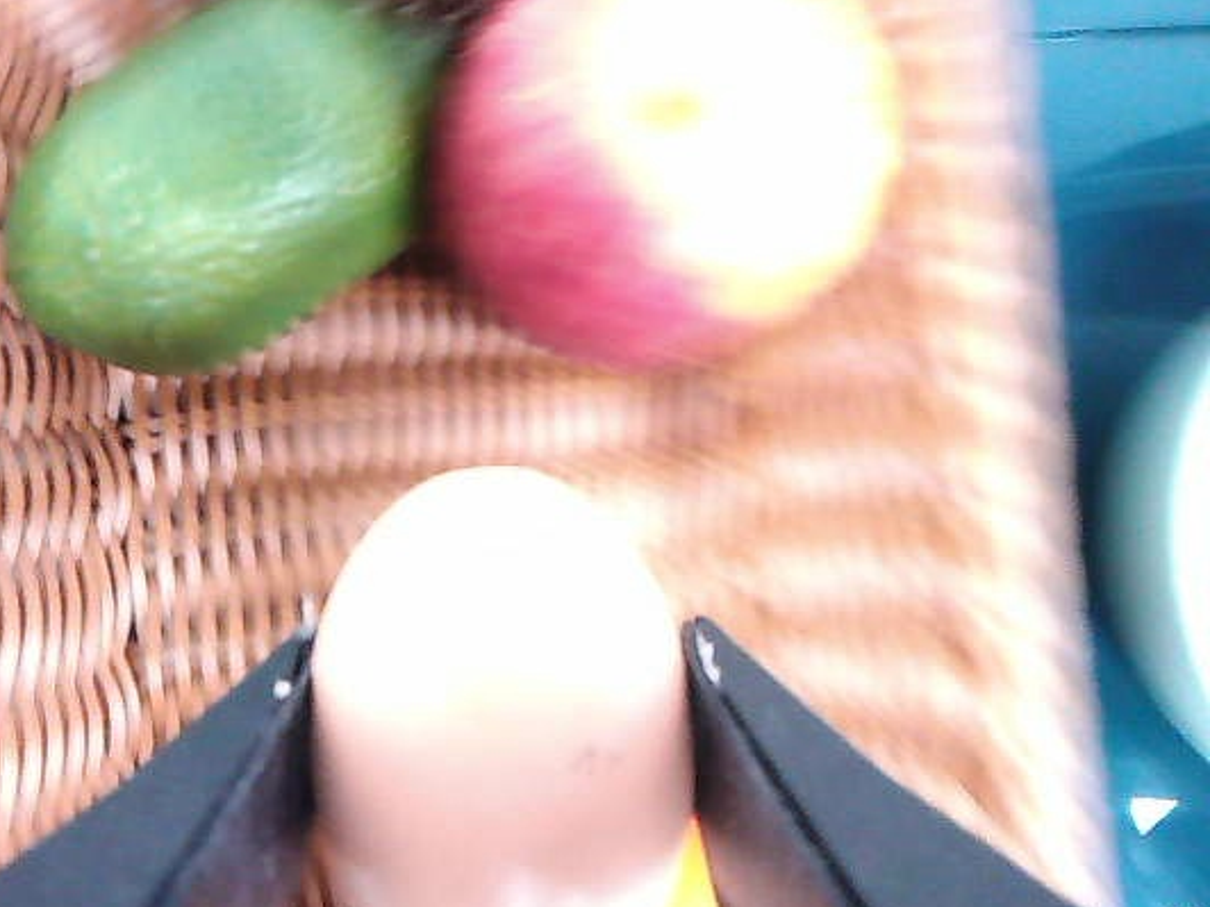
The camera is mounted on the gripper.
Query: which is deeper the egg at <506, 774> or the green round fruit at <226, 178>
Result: the green round fruit
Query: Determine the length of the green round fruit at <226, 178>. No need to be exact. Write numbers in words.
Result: ninety-five millimetres
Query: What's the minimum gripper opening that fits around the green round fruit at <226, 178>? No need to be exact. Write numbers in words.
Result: fifty-four millimetres
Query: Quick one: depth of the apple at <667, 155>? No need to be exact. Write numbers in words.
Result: one hundred sixty-seven millimetres
